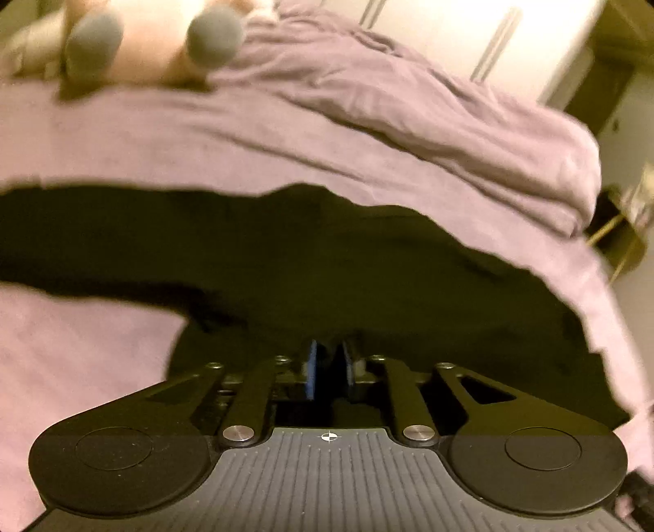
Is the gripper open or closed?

Nearly closed, with a small gap

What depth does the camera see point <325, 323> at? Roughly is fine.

197 millimeters

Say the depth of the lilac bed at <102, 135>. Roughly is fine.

258 millimeters

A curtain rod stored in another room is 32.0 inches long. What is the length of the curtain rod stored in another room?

32.0 inches

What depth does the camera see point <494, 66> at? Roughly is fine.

1459 millimeters

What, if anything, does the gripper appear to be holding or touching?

The gripper's fingertips appear to be at the dark cloth, but it isn't clear whether they are gripping it.

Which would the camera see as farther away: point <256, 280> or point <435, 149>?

point <435, 149>

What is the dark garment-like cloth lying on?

The dark cloth is lying on a bed with pinkish-purple bedding.

